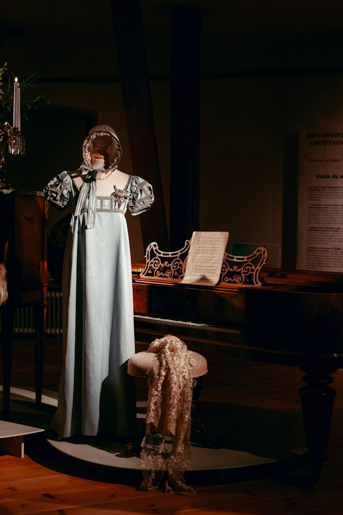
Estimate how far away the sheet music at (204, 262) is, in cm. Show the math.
Edges: (211, 231), (199, 284)
Actual span ≈ 31.4 cm
Apparent span = √((211 − 199)² + (284 − 231)²) = 54 px
Focal length ≈ 590 px
Distance from the camera = focal length × actual span ÷ apparent span = 590 × 31.4 ÷ 54 = 343.1 cm
